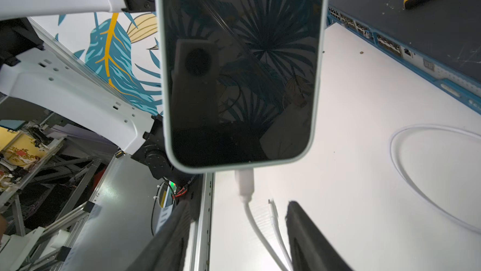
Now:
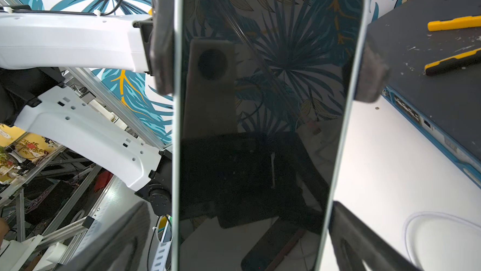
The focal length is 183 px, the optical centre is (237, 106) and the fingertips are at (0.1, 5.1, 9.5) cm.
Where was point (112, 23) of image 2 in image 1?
out of view
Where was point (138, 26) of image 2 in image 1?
out of view
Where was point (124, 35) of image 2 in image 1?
out of view
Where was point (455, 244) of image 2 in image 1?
[434, 146]
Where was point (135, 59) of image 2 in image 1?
out of view
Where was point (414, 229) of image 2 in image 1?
[399, 143]
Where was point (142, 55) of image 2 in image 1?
out of view
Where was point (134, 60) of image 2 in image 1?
out of view
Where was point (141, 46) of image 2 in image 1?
out of view
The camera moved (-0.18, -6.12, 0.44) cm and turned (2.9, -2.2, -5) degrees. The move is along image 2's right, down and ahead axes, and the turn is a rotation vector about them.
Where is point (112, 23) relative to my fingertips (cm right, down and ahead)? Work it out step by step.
Same point in image 1: out of view, so can't triangulate
Estimated depth ~ 19.7 cm
Right of the camera ~ -13.4 cm
Down from the camera ~ -8.3 cm
From the fingertips = (right, down, depth) - fingertips = (-13.4, -8.3, 19.7) - (0.1, 5.1, 9.5) = (-13.5, -13.4, 10.2) cm
If I closed now, would that point be between the fingertips? no
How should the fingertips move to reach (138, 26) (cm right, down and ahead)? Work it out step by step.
Same point in image 1: out of view, so can't triangulate
Estimated depth ~ 19.5 cm
Right of the camera ~ -10.5 cm
Down from the camera ~ -7.9 cm
From the fingertips = (right, down, depth) - fingertips = (-10.5, -7.9, 19.5) - (0.1, 5.1, 9.5) = (-10.6, -13.0, 10.0) cm
If I closed now, would that point be between the fingertips? no
